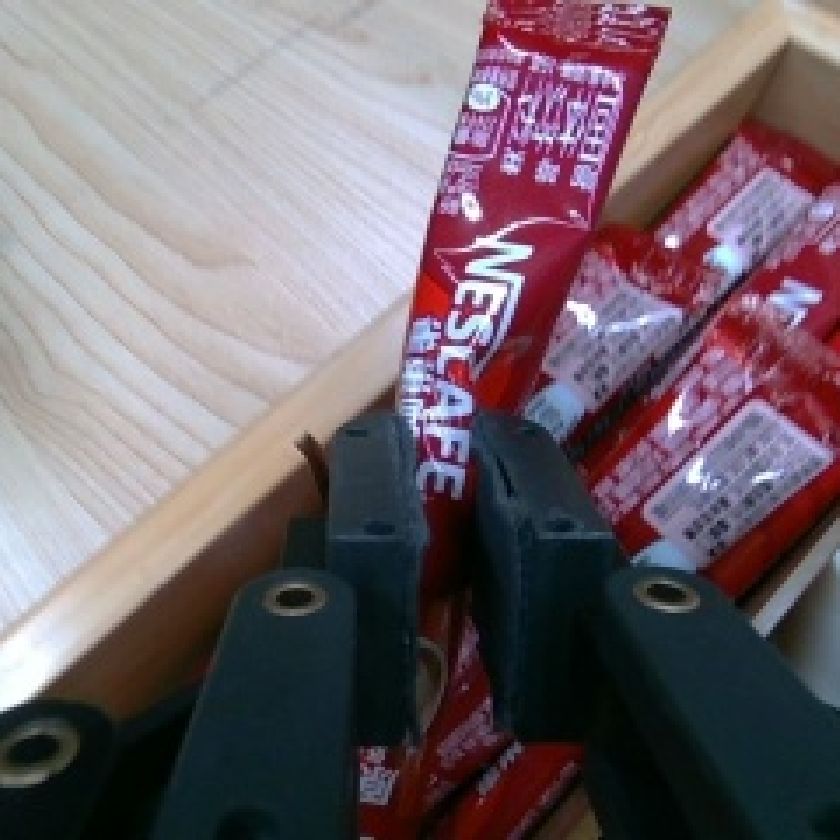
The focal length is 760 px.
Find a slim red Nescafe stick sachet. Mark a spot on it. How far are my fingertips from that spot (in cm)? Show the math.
Where the fingertips would meet: pixel (433, 464), depth: about 11.2 cm
Slim red Nescafe stick sachet: pixel (568, 54), depth: about 8.9 cm
Forward = object depth - fingertip depth = 8.9 - 11.2 = -2.3 cm
Right of the fingertips: about 1.4 cm
Down from the fingertips: about -5.0 cm
Straight-line distance = sqrt(forward^2 + right^2 + down^2) = sqrt((-2.3)^2 + 1.4^2 + (-5.0)^2) = 5.7 cm
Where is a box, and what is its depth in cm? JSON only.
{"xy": [113, 638], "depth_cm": 11.9}
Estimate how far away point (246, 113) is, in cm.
26.9
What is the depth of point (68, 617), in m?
0.117
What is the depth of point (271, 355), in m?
0.223
